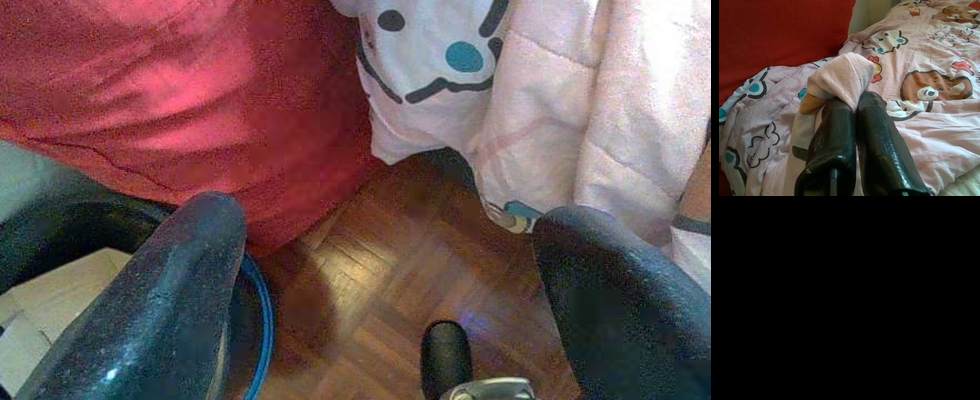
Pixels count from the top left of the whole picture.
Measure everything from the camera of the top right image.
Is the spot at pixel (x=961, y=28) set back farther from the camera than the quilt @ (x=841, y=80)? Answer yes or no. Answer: yes
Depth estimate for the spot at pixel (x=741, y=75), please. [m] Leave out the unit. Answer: 0.453
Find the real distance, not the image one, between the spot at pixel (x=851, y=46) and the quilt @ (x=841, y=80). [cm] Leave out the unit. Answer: 70.9
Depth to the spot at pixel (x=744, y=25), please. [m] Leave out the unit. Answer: 0.378
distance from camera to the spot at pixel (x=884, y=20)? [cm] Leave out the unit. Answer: 85.8
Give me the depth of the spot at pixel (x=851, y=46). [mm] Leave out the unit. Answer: 759
